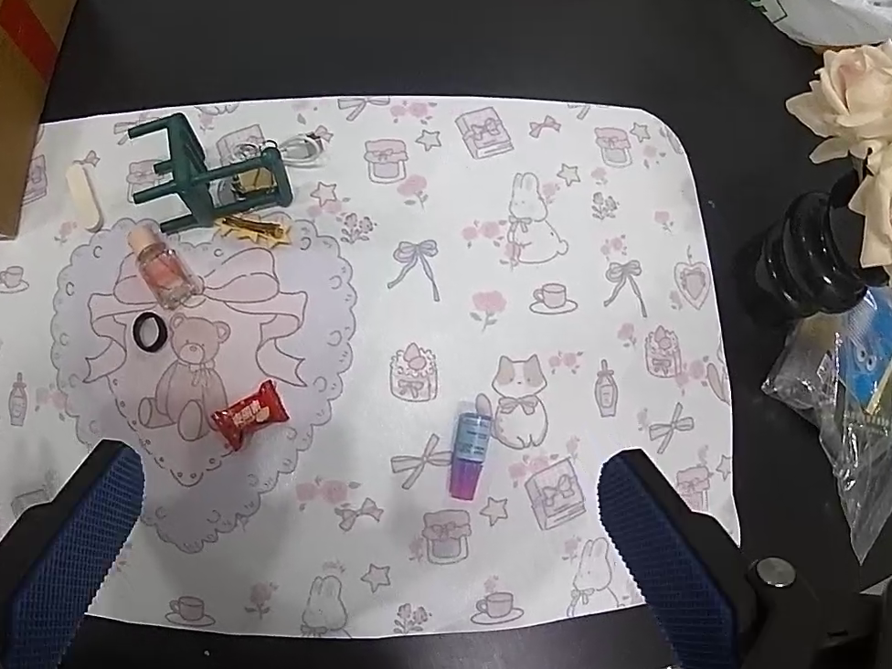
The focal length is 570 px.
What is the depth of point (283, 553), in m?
0.341
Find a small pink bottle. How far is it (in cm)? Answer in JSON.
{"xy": [160, 266], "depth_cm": 37.4}
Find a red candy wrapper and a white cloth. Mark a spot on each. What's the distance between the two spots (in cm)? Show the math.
Red candy wrapper: at (256, 410), depth ≈ 35.3 cm
White cloth: at (504, 258), depth ≈ 39.7 cm
Difference across the image ≈ 19.8 cm
Depth difference = 39.7 - 35.3 = 4.4 cm
Distance = √(difference across the image² + depth difference²) = √(19.8² + 4.4²) = 20.3 cm
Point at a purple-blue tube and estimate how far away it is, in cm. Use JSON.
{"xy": [469, 447], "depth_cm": 34.6}
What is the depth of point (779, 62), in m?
0.464
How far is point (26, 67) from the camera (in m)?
0.389
